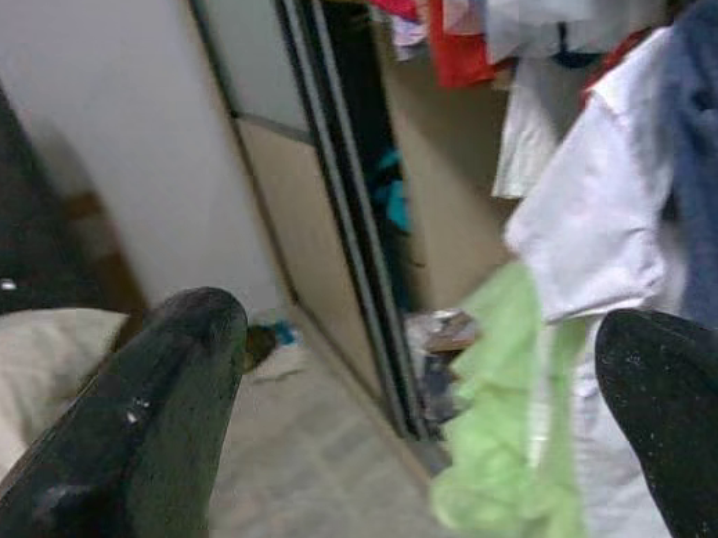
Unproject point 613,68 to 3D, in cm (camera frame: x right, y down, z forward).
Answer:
(20.8, -16.4, 45.6)

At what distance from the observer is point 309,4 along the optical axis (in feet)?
2.796

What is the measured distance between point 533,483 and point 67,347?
2.475 feet

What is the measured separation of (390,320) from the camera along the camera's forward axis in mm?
1014

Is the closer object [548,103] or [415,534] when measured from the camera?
[548,103]

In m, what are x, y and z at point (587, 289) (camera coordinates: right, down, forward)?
(0.187, 0.017, 0.455)

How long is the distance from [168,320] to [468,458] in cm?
71.6

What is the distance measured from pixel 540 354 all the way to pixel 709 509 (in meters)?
0.558

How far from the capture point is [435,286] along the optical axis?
1.039 metres

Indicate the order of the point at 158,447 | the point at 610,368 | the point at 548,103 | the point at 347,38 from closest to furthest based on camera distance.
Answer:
the point at 158,447
the point at 610,368
the point at 548,103
the point at 347,38

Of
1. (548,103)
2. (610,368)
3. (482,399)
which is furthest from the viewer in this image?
(482,399)

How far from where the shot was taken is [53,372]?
0.899 m

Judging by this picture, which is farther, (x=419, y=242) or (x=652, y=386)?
(x=419, y=242)

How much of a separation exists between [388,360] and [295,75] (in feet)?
1.712

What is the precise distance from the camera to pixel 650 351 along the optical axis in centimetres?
8.3

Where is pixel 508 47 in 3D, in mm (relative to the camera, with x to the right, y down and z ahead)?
(145, -215, 548)

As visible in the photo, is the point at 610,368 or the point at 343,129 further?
the point at 343,129

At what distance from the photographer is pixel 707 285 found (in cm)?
43.8

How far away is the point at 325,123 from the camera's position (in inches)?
35.72

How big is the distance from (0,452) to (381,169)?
71.5 centimetres

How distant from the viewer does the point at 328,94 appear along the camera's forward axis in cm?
89.8

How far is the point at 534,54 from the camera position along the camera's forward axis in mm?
557
